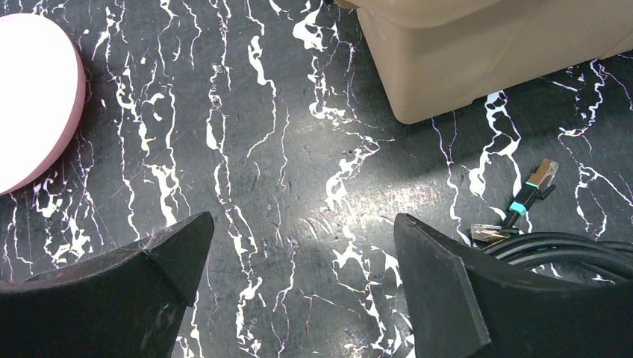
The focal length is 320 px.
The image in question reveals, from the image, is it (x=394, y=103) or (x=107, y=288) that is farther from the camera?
(x=394, y=103)

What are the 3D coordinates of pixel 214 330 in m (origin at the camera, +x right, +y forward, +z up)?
(-0.082, 0.259, -0.119)

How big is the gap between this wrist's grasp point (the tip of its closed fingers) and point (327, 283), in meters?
0.116

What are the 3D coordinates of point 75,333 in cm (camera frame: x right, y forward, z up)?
(-4.9, 6.5, -3.1)

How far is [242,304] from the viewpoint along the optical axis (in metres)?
0.258

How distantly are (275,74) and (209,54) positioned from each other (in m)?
0.075

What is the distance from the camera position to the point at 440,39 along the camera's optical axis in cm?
14.2

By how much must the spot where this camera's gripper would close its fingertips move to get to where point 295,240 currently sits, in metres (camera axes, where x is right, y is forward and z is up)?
(-0.009, 0.110, -0.029)

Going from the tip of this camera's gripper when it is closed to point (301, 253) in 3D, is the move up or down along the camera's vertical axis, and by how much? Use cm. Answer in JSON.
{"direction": "down", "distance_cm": 3.9}

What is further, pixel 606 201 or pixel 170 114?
pixel 170 114

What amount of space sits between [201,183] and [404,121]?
0.591 ft

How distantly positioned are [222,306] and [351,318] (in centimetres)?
10.5

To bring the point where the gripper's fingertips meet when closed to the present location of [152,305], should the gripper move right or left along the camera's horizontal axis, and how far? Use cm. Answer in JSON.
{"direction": "left", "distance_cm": 4.1}

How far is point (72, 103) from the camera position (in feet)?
0.984

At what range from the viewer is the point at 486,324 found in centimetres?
7.0

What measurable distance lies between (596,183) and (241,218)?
0.867 feet

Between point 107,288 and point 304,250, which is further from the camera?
point 304,250

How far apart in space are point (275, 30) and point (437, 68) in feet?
0.611

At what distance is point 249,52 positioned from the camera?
30.4cm

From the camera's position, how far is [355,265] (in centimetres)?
24.6

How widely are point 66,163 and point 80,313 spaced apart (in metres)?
0.332

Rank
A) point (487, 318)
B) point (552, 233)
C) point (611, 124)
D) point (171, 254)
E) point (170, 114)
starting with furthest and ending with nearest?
point (170, 114) > point (611, 124) > point (552, 233) > point (171, 254) > point (487, 318)

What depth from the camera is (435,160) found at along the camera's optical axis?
249 mm

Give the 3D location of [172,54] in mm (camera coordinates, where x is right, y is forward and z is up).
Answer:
(-145, 323, 129)

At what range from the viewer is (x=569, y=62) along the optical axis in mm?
217

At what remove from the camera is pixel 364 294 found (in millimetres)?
241

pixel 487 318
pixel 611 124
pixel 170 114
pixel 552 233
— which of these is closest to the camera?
pixel 487 318
